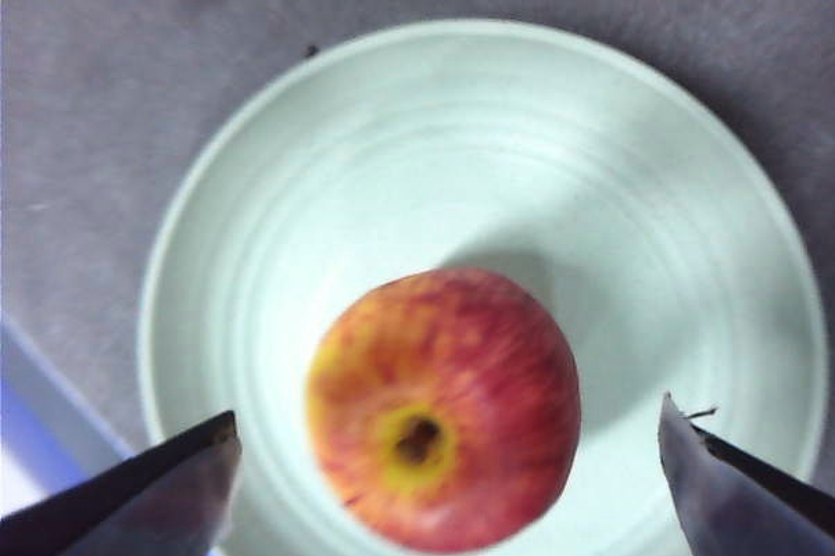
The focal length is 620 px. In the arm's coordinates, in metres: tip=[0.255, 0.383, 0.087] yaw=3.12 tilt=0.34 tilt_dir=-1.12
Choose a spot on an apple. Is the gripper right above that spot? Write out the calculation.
Apple: at (440, 427)
Spot straight below the gripper: (454, 429)
Error right in the picture ≈ -0.004 m
Error up in the picture ≈ 0.000 m
Picture right, in the arm's axes = (cos(yaw), sin(yaw)) = (cos(3.12), sin(3.12)) = (-1.000, 0.022)
Picture up, in the arm's axes = (-sin(yaw), cos(yaw)) = (-0.022, -1.000)
Move = error right × picture right + error up × picture up = -0.004 × (-1.000, 0.022) + 0.000 × (-0.022, -1.000) = (0.004, 0.000) m
Target = tip + move = (0.255, 0.383) + (0.004, 0.000) = (0.259, 0.383) m
Length of the move = √(0.004² + 0.000²) = 0.004 m
Lined up (within 0.02 m)? 0.004 < 0.02, so yes
